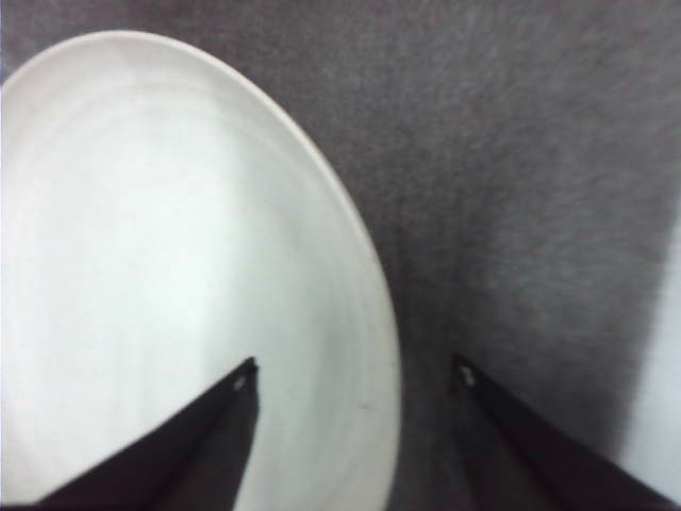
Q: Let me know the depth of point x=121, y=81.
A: 16.5 cm.
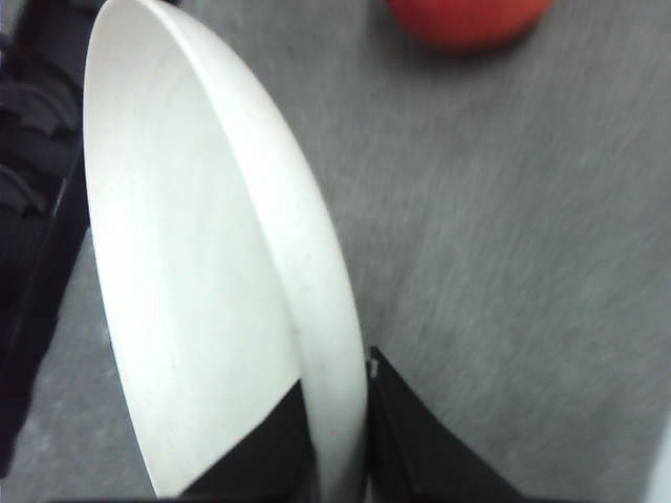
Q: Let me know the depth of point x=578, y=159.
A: 20.1 cm.
